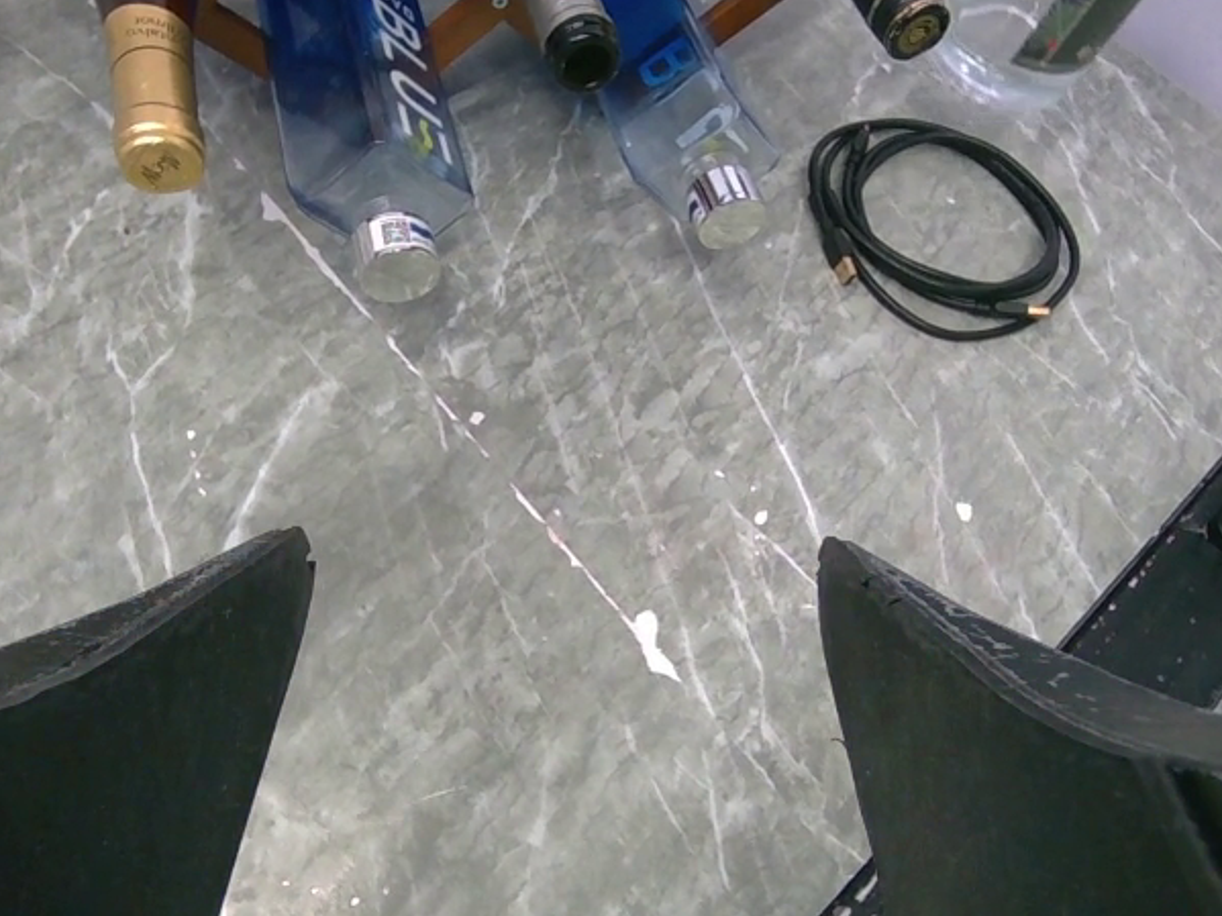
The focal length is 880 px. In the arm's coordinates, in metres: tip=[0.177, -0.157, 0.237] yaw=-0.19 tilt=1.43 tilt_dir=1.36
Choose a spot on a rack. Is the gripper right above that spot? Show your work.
Rack: at (488, 9)
Spot straight below the gripper: (489, 793)
Gap right in the picture ≈ -0.031 m
Gap up in the picture ≈ 0.356 m
Picture right, in the arm's axes = (cos(yaw), sin(yaw)) = (cos(-0.19), sin(-0.19)) = (0.982, -0.189)
Picture up, in the arm's axes = (-sin(yaw), cos(yaw)) = (0.189, 0.982)
Move = gap right * picture right + gap up * picture up = -0.031 * (0.982, -0.189) + 0.356 * (0.189, 0.982) = (0.037, 0.355) m
Target = tip + move = (0.177, -0.157) + (0.037, 0.355) = (0.214, 0.198) m
Distance to move = sqrt(0.037^2 + 0.355^2) = 0.357 m
Lined up (within 0.02 m)? 0.357 >= 0.02, so no
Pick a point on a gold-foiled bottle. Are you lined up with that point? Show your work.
Gold-foiled bottle: at (158, 149)
Spot straight below the gripper: (489, 793)
Gap right in the picture ≈ -0.132 m
Gap up in the picture ≈ 0.177 m
Picture right, in the arm's axes = (cos(yaw), sin(yaw)) = (cos(-0.19), sin(-0.19)) = (0.982, -0.189)
Picture up, in the arm's axes = (-sin(yaw), cos(yaw)) = (0.189, 0.982)
Move = gap right * picture right + gap up * picture up = -0.132 * (0.982, -0.189) + 0.177 * (0.189, 0.982) = (-0.096, 0.199) m
Target = tip + move = (0.177, -0.157) + (-0.096, 0.199) = (0.081, 0.042) m
Distance to move = sqrt((-0.096)^2 + 0.199^2) = 0.221 m
Lined up (within 0.02 m)? 0.221 >= 0.02, so no
